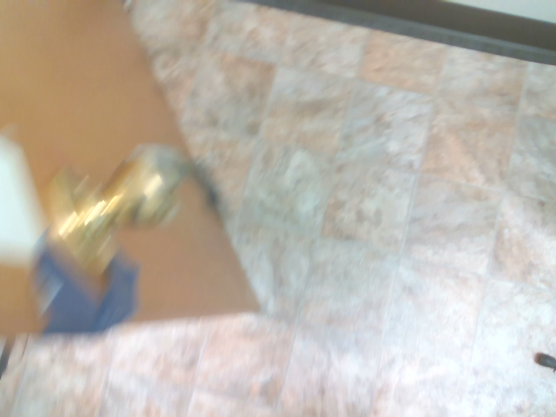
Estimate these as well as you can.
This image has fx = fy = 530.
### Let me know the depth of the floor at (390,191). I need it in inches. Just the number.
52.1

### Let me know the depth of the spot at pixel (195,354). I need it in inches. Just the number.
49.4

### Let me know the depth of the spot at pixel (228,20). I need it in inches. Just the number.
56.9

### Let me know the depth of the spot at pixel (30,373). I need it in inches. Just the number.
49.7

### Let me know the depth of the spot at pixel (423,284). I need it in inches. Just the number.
50.1

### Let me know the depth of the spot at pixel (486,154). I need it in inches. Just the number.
52.6

